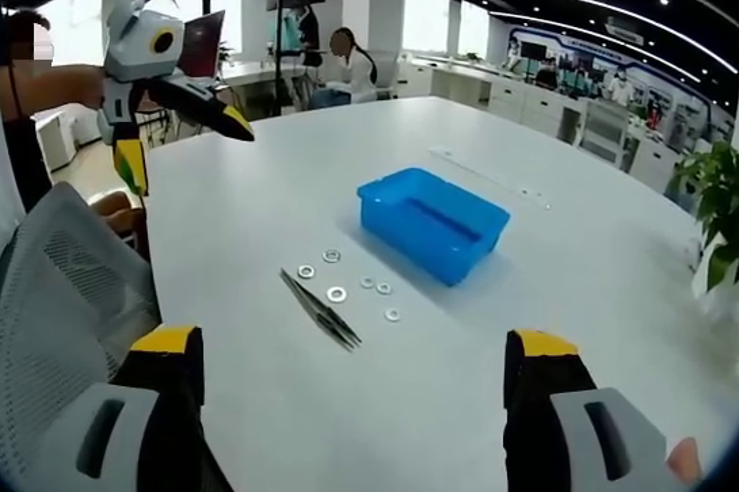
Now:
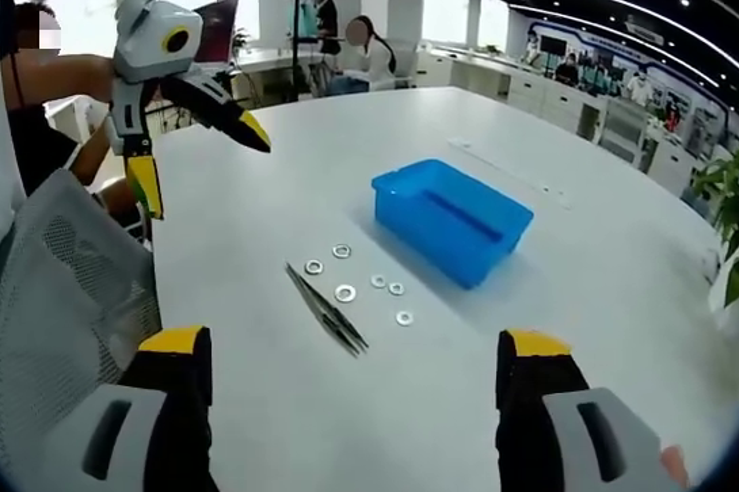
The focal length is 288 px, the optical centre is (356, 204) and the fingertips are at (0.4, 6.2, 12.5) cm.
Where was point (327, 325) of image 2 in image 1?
[321, 323]
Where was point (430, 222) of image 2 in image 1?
[413, 227]
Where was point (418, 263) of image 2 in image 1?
[403, 264]
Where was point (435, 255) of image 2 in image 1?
[419, 256]
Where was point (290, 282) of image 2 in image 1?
[285, 286]
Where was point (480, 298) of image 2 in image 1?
[463, 294]
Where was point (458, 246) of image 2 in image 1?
[440, 246]
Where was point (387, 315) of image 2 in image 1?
[376, 312]
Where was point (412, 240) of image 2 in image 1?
[397, 244]
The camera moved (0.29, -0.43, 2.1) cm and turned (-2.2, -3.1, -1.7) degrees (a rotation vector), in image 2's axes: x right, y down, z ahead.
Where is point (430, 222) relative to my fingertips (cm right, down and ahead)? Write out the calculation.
Same point in image 1: (413, 227)
Lens distortion: small
Without the rotation = (413, 227) rotated by (2.2, 3.1, 1.7) degrees = (429, 218)
Shift in y = 218 - 222 = -4 px, too small to triangulate
Depth: about 28.4 cm
Right of the camera: about 7.5 cm
Down from the camera: about 1.8 cm
Offset = (right, down, depth) - fingertips = (7.5, 1.8, 28.4) - (0.4, 6.2, 12.5) = (7.1, -4.4, 15.9) cm
Is that point where the fingertips would close? no
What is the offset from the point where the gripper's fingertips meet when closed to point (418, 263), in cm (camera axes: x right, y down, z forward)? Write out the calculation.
Same point in image 1: (403, 264)
Lens distortion: small
Without the rotation = (403, 264) rotated by (2.2, 3.1, 1.7) degrees = (417, 255)
Shift in y = 255 - 263 = -8 px, too small to triangulate
Depth: about 30.0 cm
Right of the camera: about 6.6 cm
Down from the camera: about 6.3 cm
Offset = (right, down, depth) - fingertips = (6.6, 6.3, 30.0) - (0.4, 6.2, 12.5) = (6.2, 0.1, 17.5) cm
Is that point where the fingertips would close? no
